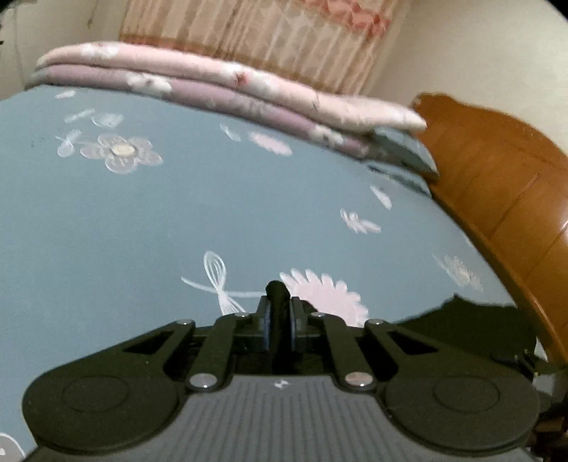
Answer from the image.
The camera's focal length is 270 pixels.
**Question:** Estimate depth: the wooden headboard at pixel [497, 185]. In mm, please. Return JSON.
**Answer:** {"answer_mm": 869}

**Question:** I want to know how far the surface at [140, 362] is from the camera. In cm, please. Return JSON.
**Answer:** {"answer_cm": 6.5}

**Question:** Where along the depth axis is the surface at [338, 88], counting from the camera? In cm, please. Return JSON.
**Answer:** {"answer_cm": 212.7}

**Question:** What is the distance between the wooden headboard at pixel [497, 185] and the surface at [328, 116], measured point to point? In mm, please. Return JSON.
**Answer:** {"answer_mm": 825}

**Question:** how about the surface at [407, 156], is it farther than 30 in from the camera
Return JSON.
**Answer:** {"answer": true}

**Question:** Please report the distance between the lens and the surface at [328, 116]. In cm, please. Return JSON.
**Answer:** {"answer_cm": 100.7}

